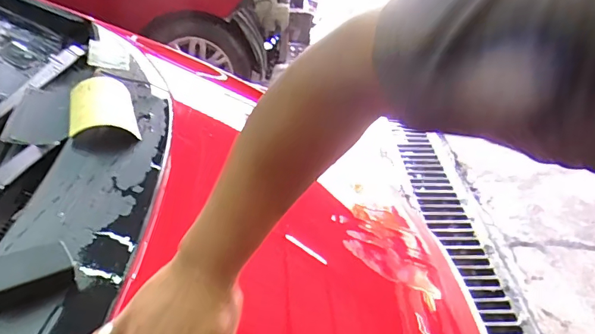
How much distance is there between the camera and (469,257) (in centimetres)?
187.3

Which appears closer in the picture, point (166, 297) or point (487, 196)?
point (166, 297)

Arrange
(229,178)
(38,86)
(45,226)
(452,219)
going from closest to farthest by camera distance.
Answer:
1. (229,178)
2. (45,226)
3. (38,86)
4. (452,219)

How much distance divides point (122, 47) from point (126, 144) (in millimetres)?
397

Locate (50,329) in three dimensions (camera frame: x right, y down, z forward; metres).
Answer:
(-0.240, 0.158, 0.446)

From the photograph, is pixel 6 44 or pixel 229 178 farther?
pixel 6 44

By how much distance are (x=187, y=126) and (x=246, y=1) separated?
1.479 metres

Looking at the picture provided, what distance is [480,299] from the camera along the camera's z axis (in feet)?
5.623

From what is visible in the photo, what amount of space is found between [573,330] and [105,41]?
1.708m

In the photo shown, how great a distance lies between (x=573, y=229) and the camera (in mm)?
1955

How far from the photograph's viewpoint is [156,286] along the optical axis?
43.0cm

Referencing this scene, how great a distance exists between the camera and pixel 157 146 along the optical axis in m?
0.709

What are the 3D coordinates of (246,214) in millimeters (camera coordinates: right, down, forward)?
(-46, 43, 415)

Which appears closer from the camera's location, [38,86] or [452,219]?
[38,86]

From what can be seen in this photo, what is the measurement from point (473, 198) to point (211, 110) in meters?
1.593

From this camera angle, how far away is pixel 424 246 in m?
0.801

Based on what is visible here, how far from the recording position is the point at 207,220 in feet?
1.353

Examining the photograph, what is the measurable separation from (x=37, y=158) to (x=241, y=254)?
0.398 m

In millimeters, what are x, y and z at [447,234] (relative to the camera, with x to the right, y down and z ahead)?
(649, 292, 1987)

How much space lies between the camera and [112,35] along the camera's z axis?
1.011m

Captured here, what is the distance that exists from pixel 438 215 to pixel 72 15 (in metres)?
1.661

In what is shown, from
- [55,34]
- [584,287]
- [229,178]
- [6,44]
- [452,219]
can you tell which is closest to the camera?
[229,178]

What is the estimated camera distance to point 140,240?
0.562 m
